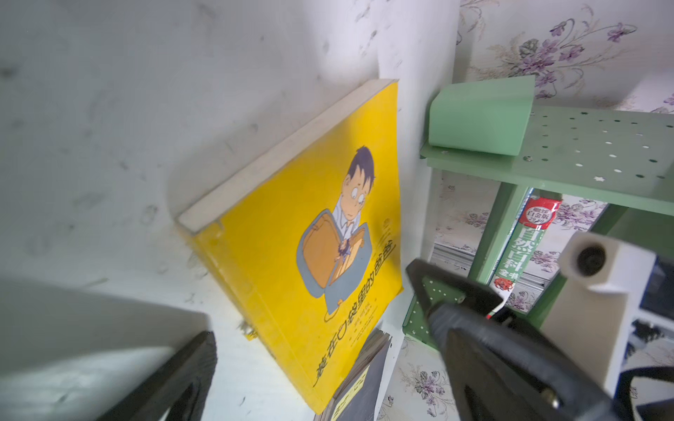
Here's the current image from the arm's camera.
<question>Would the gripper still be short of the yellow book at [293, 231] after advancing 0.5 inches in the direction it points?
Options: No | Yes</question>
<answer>Yes</answer>
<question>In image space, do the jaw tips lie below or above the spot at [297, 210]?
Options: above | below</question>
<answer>below</answer>
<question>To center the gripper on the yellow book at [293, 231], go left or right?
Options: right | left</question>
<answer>left</answer>
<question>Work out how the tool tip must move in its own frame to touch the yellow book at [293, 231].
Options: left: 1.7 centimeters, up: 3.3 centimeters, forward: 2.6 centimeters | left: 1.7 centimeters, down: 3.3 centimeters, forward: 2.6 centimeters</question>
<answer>left: 1.7 centimeters, up: 3.3 centimeters, forward: 2.6 centimeters</answer>
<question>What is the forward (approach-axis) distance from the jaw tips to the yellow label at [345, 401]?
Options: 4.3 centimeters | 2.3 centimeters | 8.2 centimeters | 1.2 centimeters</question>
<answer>8.2 centimeters</answer>
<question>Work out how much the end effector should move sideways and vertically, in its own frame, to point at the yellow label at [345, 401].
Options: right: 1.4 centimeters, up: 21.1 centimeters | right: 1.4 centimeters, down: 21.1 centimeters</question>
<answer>right: 1.4 centimeters, down: 21.1 centimeters</answer>
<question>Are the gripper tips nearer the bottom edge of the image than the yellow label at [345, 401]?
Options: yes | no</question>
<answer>no</answer>
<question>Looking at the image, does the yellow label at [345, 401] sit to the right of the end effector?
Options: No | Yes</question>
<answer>Yes</answer>
